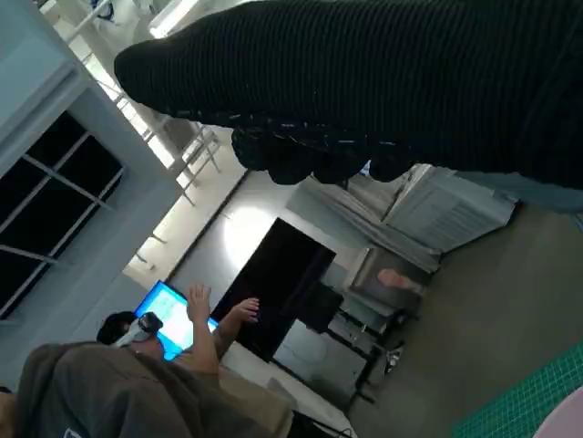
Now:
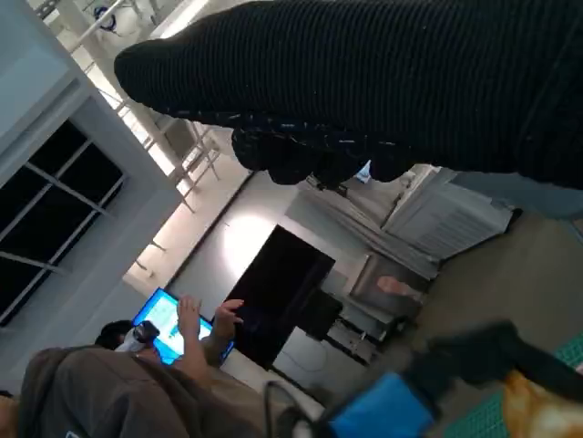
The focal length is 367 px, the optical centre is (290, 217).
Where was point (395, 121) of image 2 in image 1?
on the gripper
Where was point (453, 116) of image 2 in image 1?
on the gripper
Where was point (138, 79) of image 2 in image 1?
on the gripper
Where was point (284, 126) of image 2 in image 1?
on the gripper
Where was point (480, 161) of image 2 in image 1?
on the gripper
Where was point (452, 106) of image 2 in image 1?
on the gripper
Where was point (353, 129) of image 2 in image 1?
on the gripper
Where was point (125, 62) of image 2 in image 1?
on the gripper
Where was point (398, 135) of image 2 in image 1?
on the gripper
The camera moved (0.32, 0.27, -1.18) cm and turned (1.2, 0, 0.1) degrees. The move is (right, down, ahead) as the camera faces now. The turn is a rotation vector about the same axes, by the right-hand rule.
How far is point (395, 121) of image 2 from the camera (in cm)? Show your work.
Same point in image 1: it moves with the camera, so can't triangulate
Depth by eye ≈ 6.7 cm
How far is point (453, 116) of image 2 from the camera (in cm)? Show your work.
Same point in image 1: it moves with the camera, so can't triangulate
Depth by eye ≈ 6.3 cm
